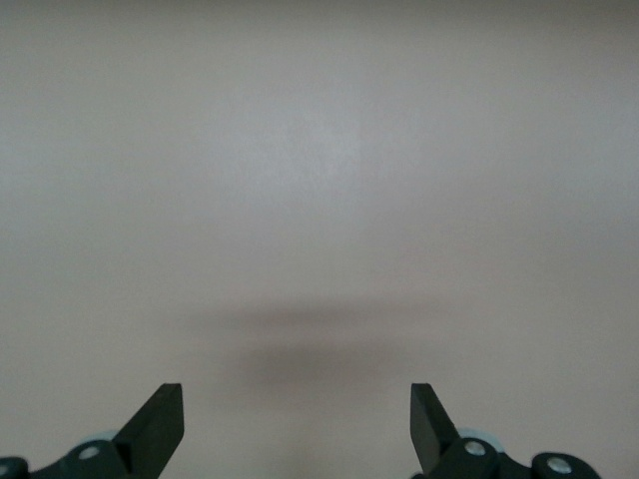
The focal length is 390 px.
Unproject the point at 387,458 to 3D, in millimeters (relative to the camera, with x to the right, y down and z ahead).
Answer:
(102, 336, 602)

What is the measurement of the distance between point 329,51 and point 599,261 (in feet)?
1.635

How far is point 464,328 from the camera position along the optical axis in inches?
22.88

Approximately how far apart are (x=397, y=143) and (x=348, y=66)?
126 millimetres

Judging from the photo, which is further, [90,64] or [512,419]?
[512,419]

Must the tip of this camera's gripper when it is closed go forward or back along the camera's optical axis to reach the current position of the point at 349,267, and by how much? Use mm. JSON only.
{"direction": "forward", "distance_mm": 407}

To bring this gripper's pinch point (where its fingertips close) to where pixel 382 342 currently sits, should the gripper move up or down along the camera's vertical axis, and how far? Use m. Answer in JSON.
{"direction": "down", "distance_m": 0.087}

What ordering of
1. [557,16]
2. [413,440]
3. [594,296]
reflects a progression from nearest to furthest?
[413,440] < [557,16] < [594,296]

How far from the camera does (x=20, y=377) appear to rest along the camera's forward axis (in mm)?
584

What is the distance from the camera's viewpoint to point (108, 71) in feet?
1.748

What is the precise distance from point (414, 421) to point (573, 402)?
604 mm

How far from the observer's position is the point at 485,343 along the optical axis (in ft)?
1.915

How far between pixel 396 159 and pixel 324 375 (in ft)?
1.114

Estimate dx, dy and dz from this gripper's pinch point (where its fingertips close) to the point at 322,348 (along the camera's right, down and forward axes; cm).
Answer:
(1.1, 9.6, 42.0)

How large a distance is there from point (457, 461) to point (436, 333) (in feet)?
1.666

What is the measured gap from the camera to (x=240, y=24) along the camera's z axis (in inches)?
20.75

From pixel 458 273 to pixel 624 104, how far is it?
0.332 metres

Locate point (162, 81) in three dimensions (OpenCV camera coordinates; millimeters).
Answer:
(-223, -226, 535)

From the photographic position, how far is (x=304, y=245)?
0.566 metres

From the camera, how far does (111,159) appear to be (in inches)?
21.53

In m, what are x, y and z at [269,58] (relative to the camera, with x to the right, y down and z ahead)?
(-0.074, -0.257, 0.532)

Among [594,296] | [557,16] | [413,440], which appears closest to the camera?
[413,440]

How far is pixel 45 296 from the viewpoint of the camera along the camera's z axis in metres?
0.570

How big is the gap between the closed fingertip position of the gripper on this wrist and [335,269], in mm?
408

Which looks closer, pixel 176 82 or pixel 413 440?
pixel 413 440

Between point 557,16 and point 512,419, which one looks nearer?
point 557,16

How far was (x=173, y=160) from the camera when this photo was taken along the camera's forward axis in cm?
54.8
